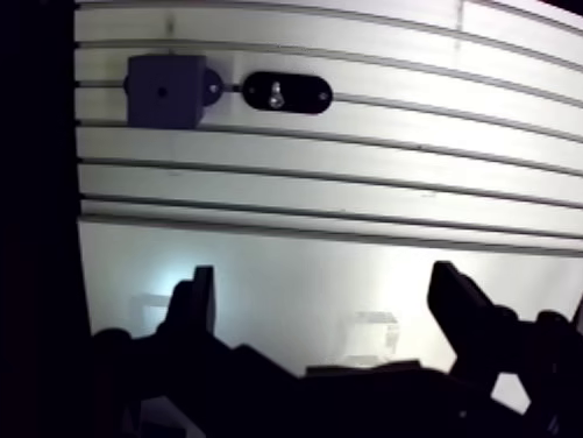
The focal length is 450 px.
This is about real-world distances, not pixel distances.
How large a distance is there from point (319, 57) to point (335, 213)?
0.198 meters

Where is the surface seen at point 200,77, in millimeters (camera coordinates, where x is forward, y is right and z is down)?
(441, -92, -147)

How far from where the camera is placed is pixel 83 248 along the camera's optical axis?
55.7 centimetres

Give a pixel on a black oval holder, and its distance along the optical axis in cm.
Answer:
[286, 92], 49.9 cm

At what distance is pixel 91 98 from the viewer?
19.58 inches

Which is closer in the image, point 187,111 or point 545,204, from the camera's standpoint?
point 187,111

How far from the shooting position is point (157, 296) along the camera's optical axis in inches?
23.43

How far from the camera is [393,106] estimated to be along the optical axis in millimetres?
528

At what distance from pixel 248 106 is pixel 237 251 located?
0.185 meters

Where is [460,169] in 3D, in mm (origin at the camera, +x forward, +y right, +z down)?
(559, 224, -65)

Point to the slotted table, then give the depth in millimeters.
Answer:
(360,175), 555 millimeters

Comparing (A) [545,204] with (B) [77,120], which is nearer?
(B) [77,120]

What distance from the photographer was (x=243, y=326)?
0.621 metres

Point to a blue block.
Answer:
(164, 91)

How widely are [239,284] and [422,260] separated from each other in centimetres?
25.3

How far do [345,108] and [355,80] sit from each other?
0.120 feet

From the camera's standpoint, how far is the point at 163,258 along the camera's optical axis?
0.573 meters

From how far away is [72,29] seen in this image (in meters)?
0.464

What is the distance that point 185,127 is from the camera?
0.451 meters

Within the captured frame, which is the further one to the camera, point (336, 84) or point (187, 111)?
point (336, 84)
